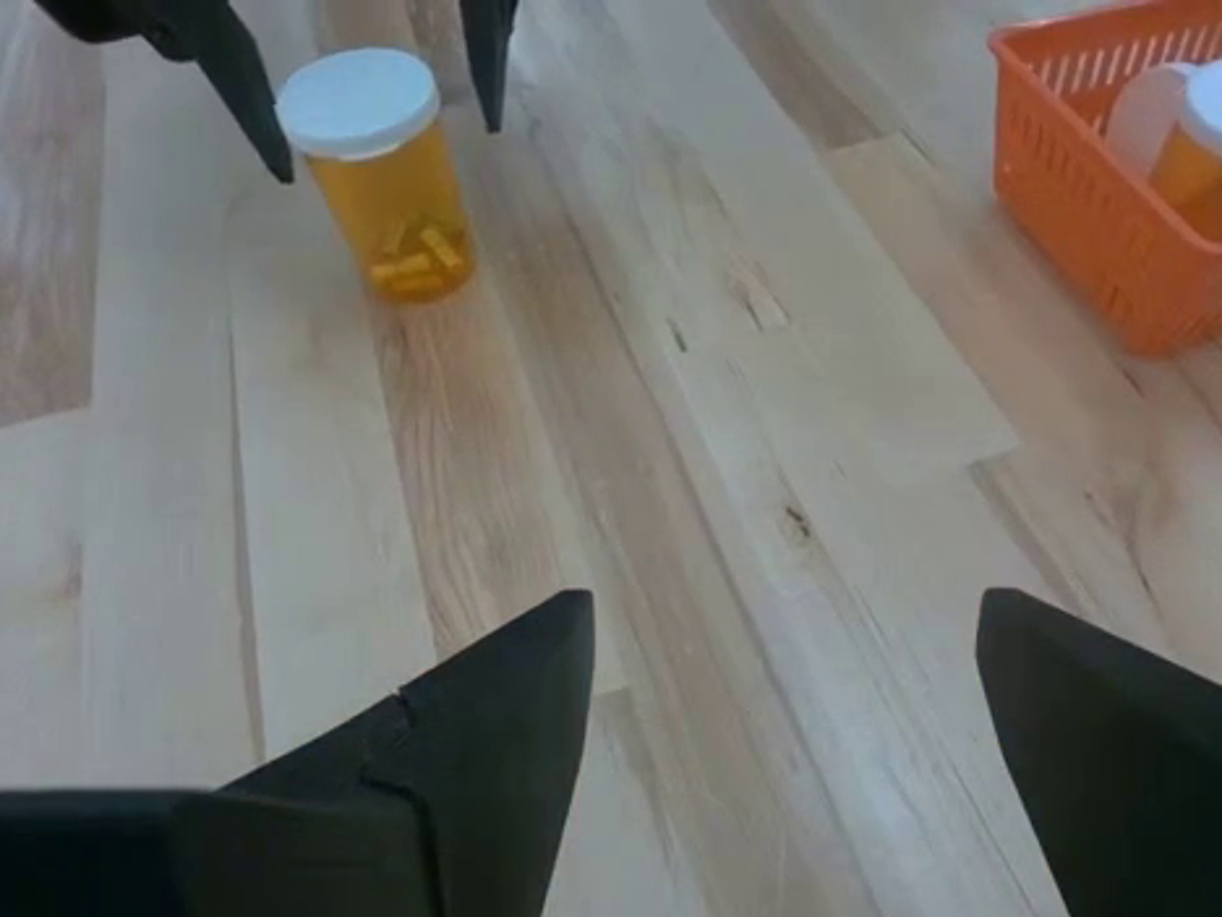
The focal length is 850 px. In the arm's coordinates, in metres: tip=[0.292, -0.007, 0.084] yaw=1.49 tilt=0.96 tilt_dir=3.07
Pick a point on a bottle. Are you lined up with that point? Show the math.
Bottle: pixel (359, 100)
Where the gripper would land if it went straight down: (757, 810)
Offset right in the picture ≈ -0.110 m
Offset up in the picture ≈ 0.175 m
Picture right, in the arm's axes = (cos(yaw), sin(yaw)) = (cos(1.49), sin(1.49)) = (0.081, 0.997)
Picture up, in the arm's axes = (-sin(yaw), cos(yaw)) = (-0.997, 0.081)
Move = offset right * picture right + offset up * picture up = -0.110 * (0.081, 0.997) + 0.175 * (-0.997, 0.081) = (-0.183, -0.095) m
Goal = tip + move = (0.292, -0.007) + (-0.183, -0.095) = (0.109, -0.102) m
Length of the move = sqrt((-0.183)^2 + (-0.095)^2) = 0.206 m
Lined up (within 0.02 m)? 0.206 >= 0.02, so no
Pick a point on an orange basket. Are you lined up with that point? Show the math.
Orange basket: pixel (1178, 288)
Where the gripper would land if it went straight down: (757, 810)
Offset right in the picture ≈ 0.118 m
Offset up in the picture ≈ 0.129 m
Picture right, in the arm's axes = (cos(yaw), sin(yaw)) = (cos(1.49), sin(1.49)) = (0.081, 0.997)
Picture up, in the arm's axes = (-sin(yaw), cos(yaw)) = (-0.997, 0.081)
Move = offset right * picture right + offset up * picture up = 0.118 * (0.081, 0.997) + 0.129 * (-0.997, 0.081) = (-0.119, 0.128) m
Goal = tip + move = (0.292, -0.007) + (-0.119, 0.128) = (0.173, 0.121) m
Length of the move = sqrt((-0.119)^2 + 0.128^2) = 0.175 m
Lined up (within 0.02 m)? 0.175 >= 0.02, so no
